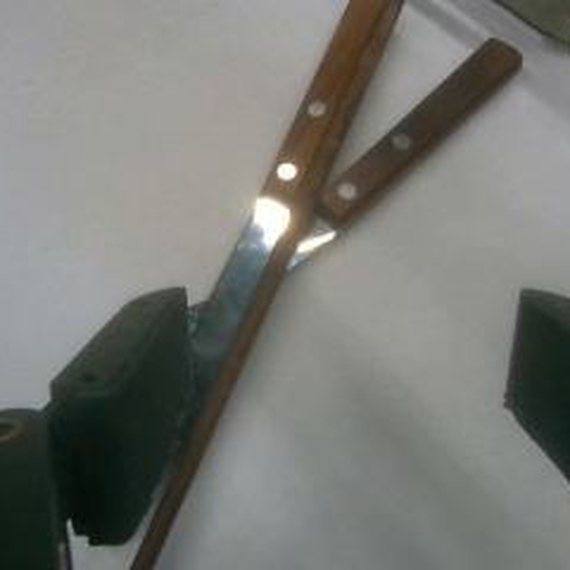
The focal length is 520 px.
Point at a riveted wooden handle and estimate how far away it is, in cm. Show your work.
Pixel: (490, 65)
Edge pixels: (405, 118), (432, 148)
Size in pixels = √((432 - 405)² + (148 - 118)²) = 40 px
Actual size ≈ 1.4 cm
Distance = focal length · actual size / size in pixels = 520 · 1.4 / 40 = 18.2 cm
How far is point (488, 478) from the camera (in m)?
0.144
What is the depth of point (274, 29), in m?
0.206
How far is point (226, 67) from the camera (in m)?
0.199
